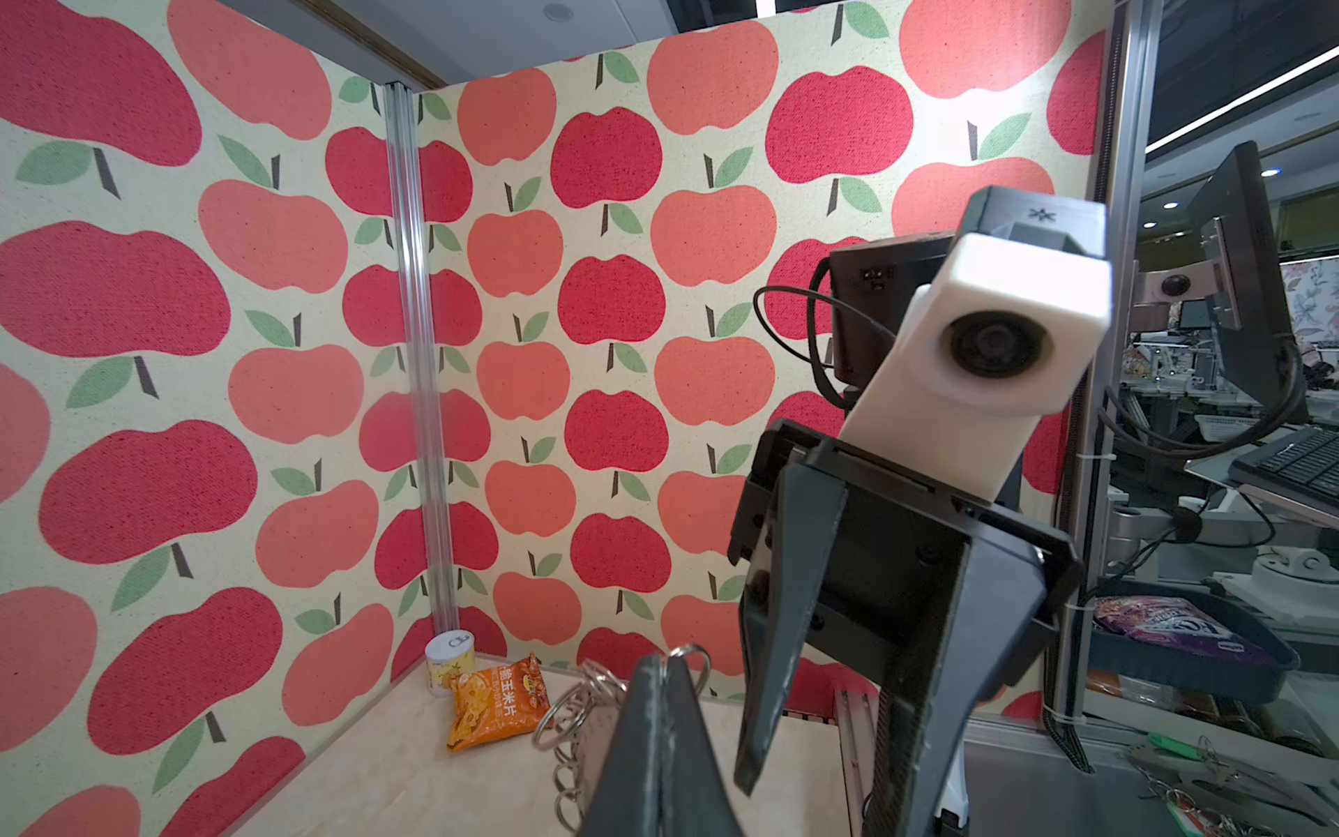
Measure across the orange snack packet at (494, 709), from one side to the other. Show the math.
Actual size ≈ 9.9 cm
Edges: (484, 670), (502, 738)
Size in pixels = √((502 - 484)² + (738 - 670)²) = 70 px
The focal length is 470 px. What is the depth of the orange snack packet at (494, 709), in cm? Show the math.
Depth = focal length · actual size / size in pixels = 470 · 9.9 / 70 = 66.5 cm
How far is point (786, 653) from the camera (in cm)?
11.5
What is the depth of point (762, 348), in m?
0.71
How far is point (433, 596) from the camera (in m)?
0.91
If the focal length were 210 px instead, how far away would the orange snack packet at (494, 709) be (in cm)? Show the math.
Depth = focal length · actual size / size in pixels = 210 · 9.9 / 70 = 29.7 cm
